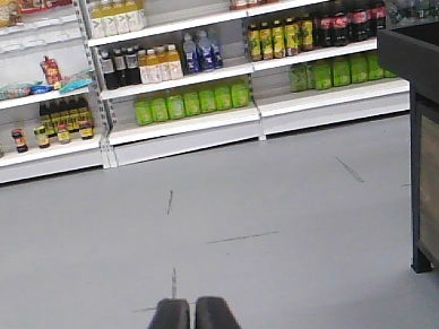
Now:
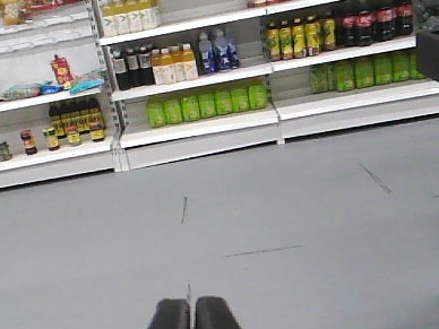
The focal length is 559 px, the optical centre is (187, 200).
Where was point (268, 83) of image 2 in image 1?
[250, 82]
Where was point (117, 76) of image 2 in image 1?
[104, 76]
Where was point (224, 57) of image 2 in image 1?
[207, 57]
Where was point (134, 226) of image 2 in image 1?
[122, 217]
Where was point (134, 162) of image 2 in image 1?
[121, 158]
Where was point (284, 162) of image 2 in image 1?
[265, 156]
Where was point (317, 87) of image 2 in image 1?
[296, 86]
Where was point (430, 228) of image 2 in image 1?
[398, 214]
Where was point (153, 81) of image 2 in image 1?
[139, 81]
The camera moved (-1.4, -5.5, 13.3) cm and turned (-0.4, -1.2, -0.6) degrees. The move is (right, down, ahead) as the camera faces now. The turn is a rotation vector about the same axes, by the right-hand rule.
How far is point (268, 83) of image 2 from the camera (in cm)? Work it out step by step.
Match in image 1: (250, 82)
Lens distortion: small
With the camera's turn undone = (250, 82) rotated by (0.4, 1.2, 0.6) degrees = (263, 78)
Parallax in x = 263 - 268 = -5 px, too small to triangulate
Depth ≈ 335.1 cm
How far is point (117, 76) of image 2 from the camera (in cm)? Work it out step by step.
Match in image 1: (104, 76)
Lens distortion: small
With the camera's turn undone = (104, 76) rotated by (0.4, 1.2, 0.6) degrees = (117, 71)
Parallax in y = 71 - 76 = -5 px, too small to triangulate
Depth ≈ 314.4 cm
